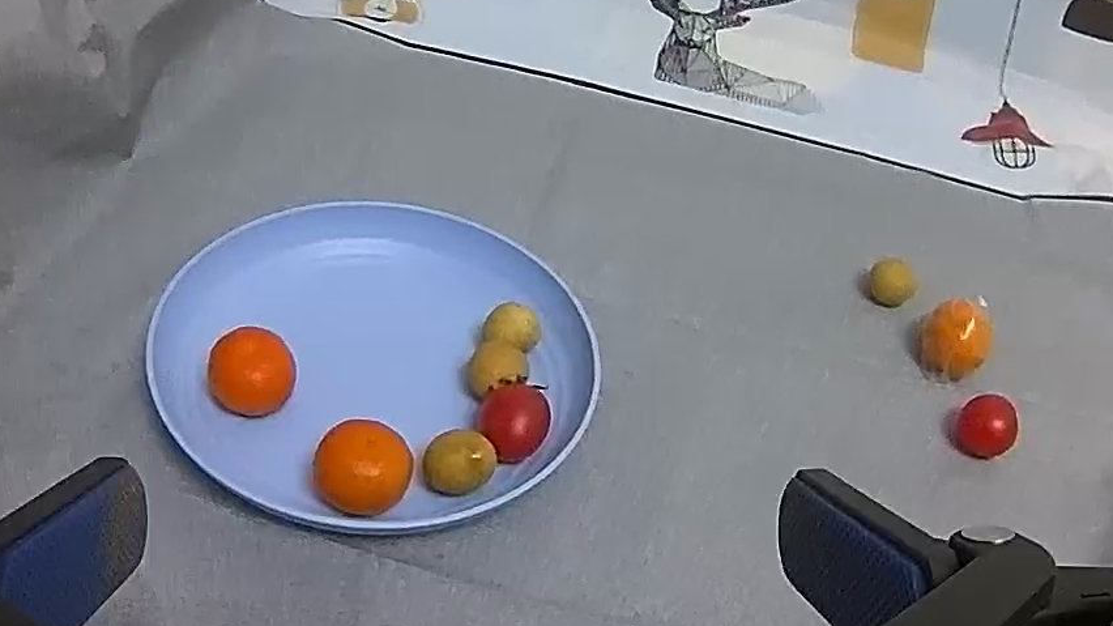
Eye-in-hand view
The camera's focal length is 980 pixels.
Prompt: The arm must reach the small orange at (251, 370), starting from the yellow-green fruit at (461, 459); which direction across the image is that, right or left?
A: left
B: right
Response: A: left

Prompt: From the camera's view, to catch the yellow-green fruit at (461, 459) before it topples sideways into the small orange at (251, 370), put the support on its right or left side?
A: right
B: left
Response: B: left

Prompt: Suppose the right arm holds the blue plate at (382, 293) and the left arm holds the small orange at (251, 370), each across its width. Which arm has its fingers closer together, right arm or left arm?
A: left arm
B: right arm
Response: A: left arm

Prompt: For a product photo, which of the small orange at (251, 370) or the blue plate at (382, 293) would need the bigger light tent?
A: the blue plate
B: the small orange
Response: A: the blue plate

